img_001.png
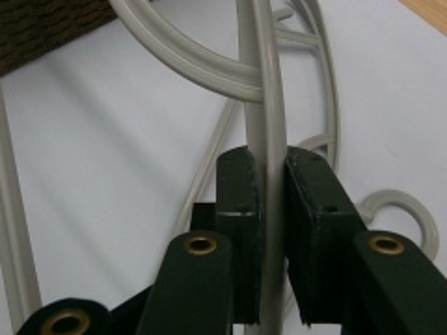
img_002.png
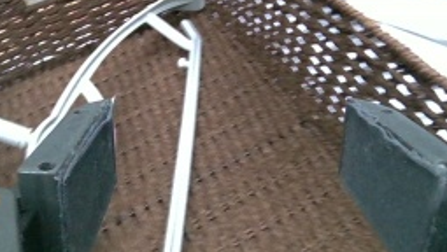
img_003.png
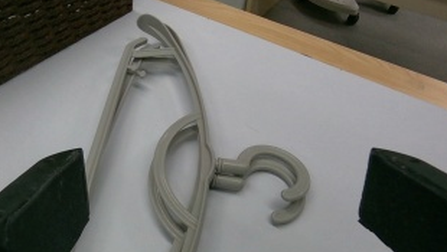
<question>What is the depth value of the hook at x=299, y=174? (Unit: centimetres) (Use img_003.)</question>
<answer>Roughly 27.8 cm from the viewpoint.</answer>
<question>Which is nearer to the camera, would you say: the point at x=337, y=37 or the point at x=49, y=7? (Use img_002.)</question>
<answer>The point at x=337, y=37 is closer to the camera.</answer>
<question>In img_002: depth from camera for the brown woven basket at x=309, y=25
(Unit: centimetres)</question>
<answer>Around 24.3 cm.</answer>
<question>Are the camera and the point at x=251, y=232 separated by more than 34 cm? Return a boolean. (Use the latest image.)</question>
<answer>False</answer>
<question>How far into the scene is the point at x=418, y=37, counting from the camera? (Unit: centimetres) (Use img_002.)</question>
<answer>The depth is 35.8 cm.</answer>
